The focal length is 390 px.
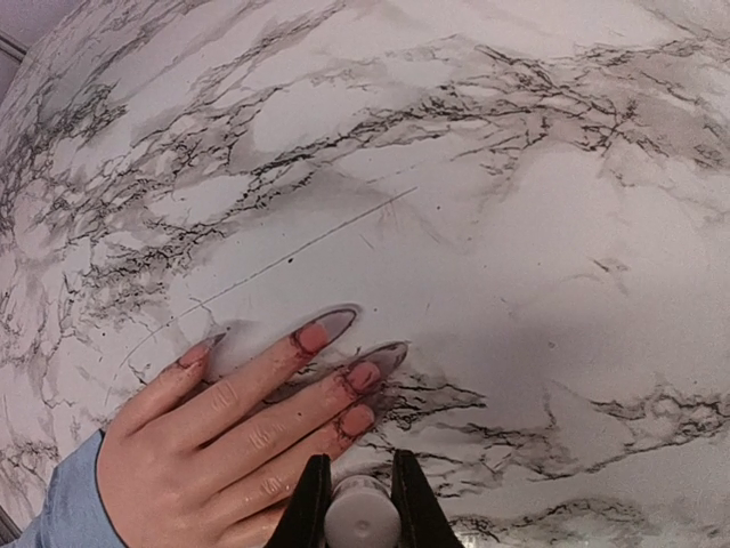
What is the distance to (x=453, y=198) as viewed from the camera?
15.0 cm

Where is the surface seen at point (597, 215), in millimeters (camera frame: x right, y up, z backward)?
(91, 21, -128)

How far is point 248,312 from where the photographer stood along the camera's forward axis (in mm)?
171

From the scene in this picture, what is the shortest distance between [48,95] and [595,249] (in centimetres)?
57.2

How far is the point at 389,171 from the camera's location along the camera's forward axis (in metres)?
0.162

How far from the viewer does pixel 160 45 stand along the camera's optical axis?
0.265 metres

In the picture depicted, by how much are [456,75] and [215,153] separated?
13.3 cm

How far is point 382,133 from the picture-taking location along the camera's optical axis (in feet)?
0.550

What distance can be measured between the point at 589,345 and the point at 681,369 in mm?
39

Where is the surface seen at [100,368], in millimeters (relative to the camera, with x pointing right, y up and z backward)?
(-156, -60, -202)

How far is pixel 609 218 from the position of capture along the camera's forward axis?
0.126 metres

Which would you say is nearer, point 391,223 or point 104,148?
point 391,223

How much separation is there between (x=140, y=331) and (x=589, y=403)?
0.215 metres

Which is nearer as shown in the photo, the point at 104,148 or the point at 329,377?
the point at 329,377

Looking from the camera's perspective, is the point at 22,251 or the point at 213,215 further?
the point at 22,251

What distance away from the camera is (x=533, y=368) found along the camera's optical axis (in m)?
0.126

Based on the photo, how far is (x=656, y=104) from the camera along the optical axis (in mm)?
125
